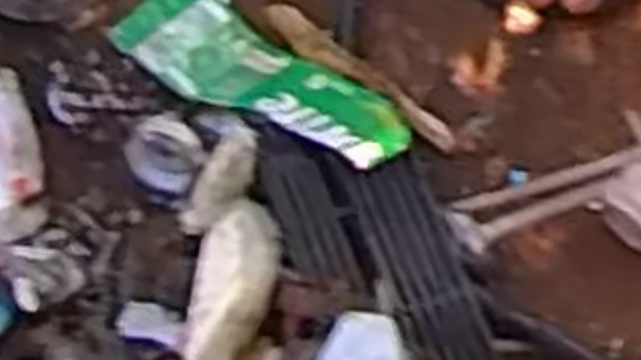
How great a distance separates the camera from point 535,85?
25.23 inches

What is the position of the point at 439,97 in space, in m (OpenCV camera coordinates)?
(0.050, -0.035, 0.631)

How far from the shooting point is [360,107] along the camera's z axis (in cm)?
59.0

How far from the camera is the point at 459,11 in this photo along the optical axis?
2.125 ft

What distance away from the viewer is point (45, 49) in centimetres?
62.5

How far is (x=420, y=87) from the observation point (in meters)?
0.629

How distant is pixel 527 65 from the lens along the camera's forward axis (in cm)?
64.2

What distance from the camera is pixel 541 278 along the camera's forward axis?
0.606 metres

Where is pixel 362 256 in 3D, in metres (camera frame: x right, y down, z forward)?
(0.016, 0.029, 0.576)

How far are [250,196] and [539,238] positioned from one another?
0.122 meters

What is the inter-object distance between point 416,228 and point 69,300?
138 mm

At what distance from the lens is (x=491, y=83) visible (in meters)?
0.636

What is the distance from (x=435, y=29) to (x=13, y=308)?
213 millimetres

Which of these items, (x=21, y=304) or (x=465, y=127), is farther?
(x=465, y=127)

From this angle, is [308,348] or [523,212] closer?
[308,348]

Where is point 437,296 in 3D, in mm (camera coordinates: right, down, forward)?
(46, 46, 582)

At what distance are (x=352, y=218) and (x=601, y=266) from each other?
0.352ft

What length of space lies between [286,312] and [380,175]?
0.225 ft

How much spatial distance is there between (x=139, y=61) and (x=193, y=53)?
0.023 meters

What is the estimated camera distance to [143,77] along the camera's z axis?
62.9 cm
